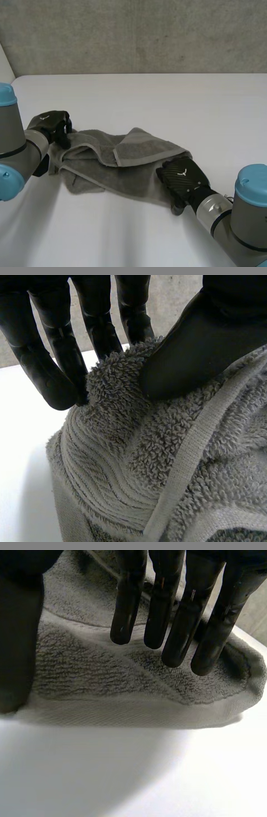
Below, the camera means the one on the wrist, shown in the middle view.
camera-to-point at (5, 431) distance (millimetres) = 279
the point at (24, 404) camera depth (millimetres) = 348
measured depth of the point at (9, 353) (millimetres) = 565
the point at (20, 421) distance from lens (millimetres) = 300
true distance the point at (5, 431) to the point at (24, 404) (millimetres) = 80
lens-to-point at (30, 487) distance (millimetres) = 191
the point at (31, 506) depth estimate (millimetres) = 173
